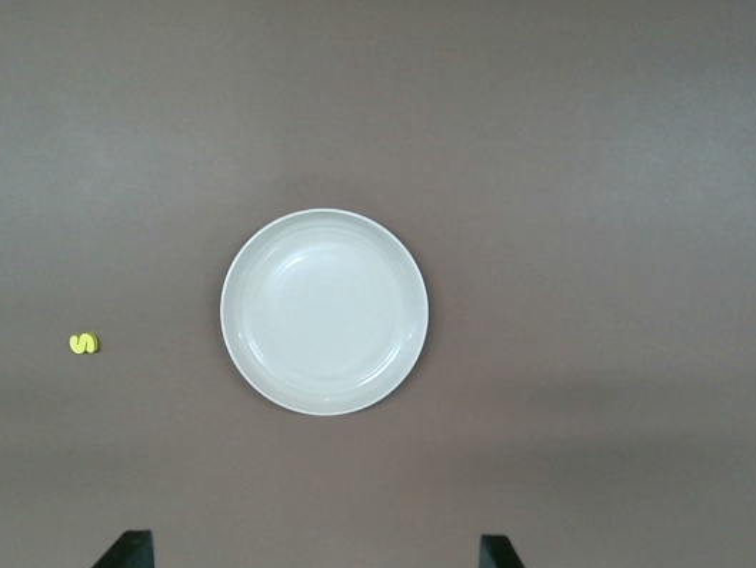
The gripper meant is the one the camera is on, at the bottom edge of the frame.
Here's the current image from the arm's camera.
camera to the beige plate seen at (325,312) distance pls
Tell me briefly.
I'd estimate 54.5 centimeters.
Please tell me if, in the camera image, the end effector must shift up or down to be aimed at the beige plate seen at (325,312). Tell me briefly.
The answer is up.
